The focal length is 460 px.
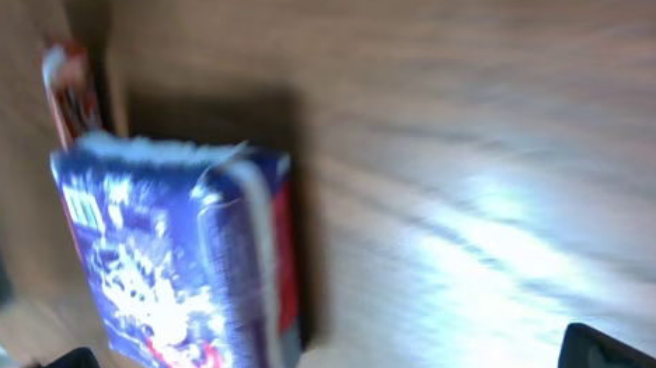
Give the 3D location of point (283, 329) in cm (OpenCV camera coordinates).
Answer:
(-2.1, 6.9, 21.1)

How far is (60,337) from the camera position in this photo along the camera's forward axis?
0.51 metres

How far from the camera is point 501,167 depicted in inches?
6.05

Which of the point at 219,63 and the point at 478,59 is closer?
the point at 478,59

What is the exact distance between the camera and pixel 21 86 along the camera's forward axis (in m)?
0.34

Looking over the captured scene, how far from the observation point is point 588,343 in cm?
8.4

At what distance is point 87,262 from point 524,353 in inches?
8.33

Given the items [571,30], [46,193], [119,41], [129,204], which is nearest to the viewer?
[571,30]

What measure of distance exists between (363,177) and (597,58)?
0.09 metres

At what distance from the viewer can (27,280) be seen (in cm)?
50.9

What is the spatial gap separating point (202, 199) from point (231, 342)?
0.216 feet

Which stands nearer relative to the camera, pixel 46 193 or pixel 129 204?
pixel 129 204

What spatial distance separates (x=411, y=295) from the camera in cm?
19.3

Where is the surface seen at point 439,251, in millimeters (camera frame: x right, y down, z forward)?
(43, 26, 178)

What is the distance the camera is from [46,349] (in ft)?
1.84

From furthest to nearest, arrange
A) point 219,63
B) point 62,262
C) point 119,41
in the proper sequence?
1. point 62,262
2. point 119,41
3. point 219,63

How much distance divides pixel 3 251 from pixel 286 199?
493mm

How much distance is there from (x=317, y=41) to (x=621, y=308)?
5.56 inches

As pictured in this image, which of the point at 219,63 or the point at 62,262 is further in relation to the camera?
the point at 62,262

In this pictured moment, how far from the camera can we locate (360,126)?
0.593 ft

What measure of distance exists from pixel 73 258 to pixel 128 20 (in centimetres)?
25.6

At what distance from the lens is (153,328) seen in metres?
0.21

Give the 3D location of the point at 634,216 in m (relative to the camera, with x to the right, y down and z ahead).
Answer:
(0.091, 0.010, 0.136)
